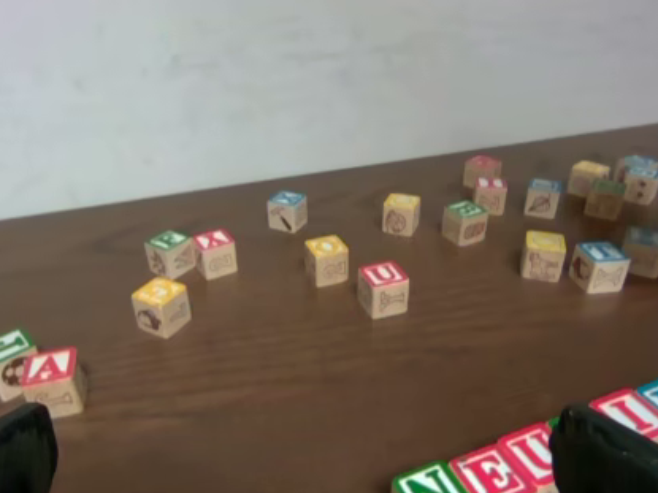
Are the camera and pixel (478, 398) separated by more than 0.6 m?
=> no
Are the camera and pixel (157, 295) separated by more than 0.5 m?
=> no
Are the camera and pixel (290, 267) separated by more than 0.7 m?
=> no
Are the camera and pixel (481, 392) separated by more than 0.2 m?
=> yes
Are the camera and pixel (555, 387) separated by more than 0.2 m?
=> yes
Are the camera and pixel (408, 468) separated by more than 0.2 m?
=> yes
